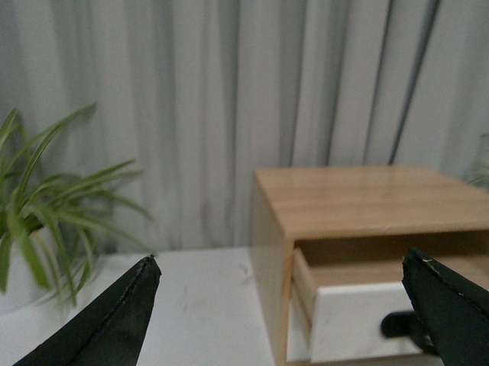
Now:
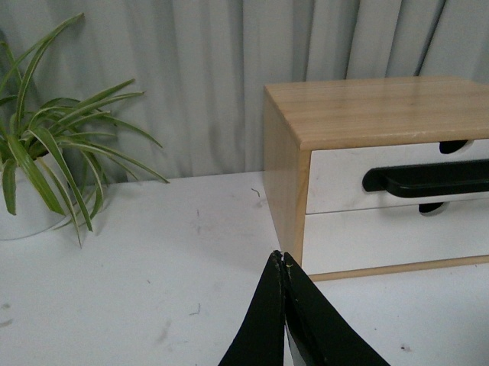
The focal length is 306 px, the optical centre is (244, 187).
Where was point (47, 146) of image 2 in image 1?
[44, 220]
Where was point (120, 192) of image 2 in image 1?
[108, 264]
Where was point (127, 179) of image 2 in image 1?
[116, 250]
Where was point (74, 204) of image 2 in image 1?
[61, 277]
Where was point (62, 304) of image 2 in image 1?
out of view
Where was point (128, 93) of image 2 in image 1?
[127, 171]
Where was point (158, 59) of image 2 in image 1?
[158, 142]
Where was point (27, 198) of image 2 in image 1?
[15, 271]
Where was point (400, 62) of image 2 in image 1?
[376, 152]
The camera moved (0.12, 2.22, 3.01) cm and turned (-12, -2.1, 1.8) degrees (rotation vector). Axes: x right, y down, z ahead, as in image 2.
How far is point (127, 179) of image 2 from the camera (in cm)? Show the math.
In image 1: (116, 250)
Lens distortion: small
With the camera's turn undone = (116, 250) rotated by (12, 2.1, -1.8) degrees = (133, 188)
Parallax in y = 188 - 179 = 9 px, too small to triangulate
Depth ≈ 64.1 cm
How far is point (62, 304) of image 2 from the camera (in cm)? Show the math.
In image 1: out of view, so can't triangulate
Depth ≈ 38.9 cm
